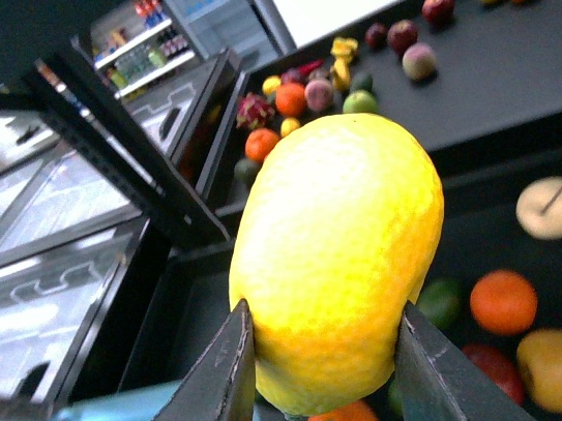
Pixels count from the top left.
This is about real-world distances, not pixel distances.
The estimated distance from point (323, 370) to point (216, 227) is 86.6 cm.
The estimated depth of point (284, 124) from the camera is 113.0 cm.
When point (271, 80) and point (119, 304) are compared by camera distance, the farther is point (271, 80).
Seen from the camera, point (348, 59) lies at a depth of 120.2 cm.
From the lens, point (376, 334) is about 8.8 cm away.
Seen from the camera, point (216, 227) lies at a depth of 93.9 cm.
